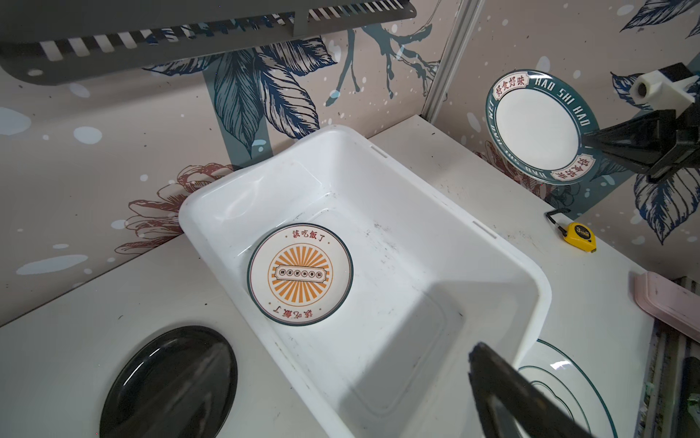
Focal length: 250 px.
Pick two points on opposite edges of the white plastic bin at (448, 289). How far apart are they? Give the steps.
Physical size: about 32.0 cm
Edges: (274, 359), (473, 217)
Size in the image = sqrt((473 - 274)^2 + (359 - 217)^2) = 244 px
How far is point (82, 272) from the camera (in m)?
0.389
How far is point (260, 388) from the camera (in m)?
0.340
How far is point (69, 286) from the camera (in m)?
0.388
